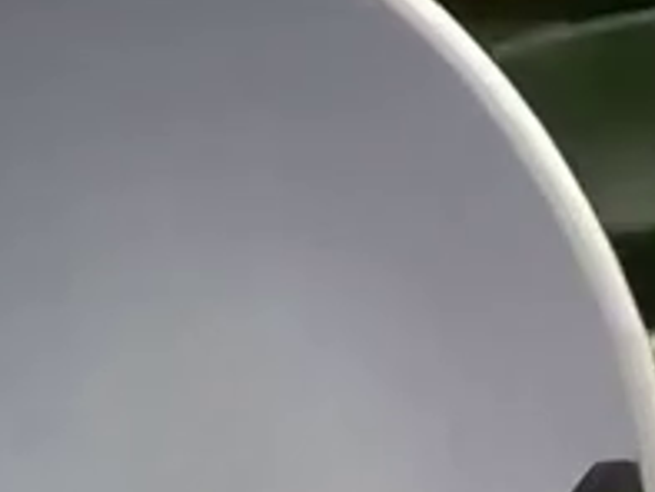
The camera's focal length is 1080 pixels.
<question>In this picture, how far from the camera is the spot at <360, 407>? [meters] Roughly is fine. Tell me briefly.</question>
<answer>Measured from the camera, the spot at <360, 407> is 0.15 meters away.</answer>
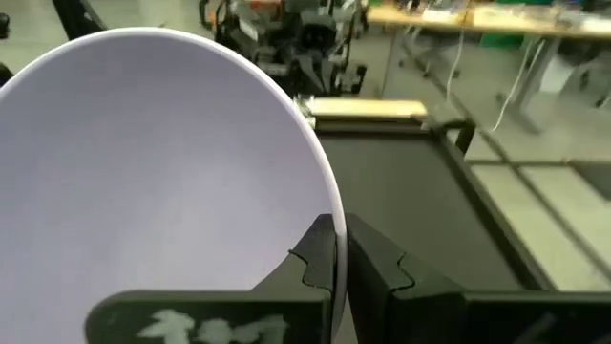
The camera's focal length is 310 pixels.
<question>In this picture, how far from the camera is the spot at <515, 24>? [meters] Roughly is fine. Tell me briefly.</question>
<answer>Measured from the camera, the spot at <515, 24> is 1.87 meters away.</answer>
